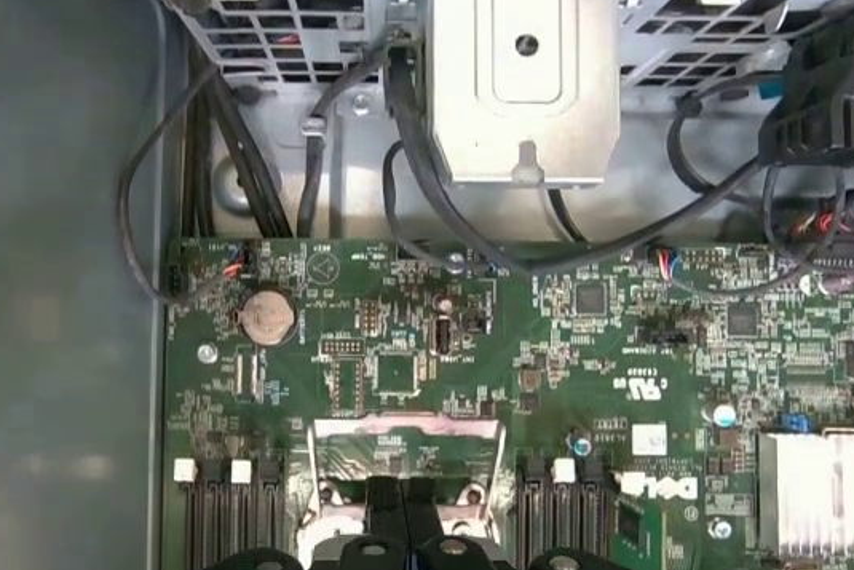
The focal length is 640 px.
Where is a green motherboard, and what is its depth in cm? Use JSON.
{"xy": [626, 417], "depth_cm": 23.9}
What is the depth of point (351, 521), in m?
0.230
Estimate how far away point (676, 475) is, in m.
0.238
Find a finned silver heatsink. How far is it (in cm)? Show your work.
Position in the image: (818, 481)
Opposite edges: (817, 436), (817, 556)
Size in the image = 556 - 436 = 120 px
True size ≈ 4.3 cm
Depth = focal length × true size / size in the image = 640 × 4.3 / 120 = 22.9 cm
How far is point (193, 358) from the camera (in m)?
0.243
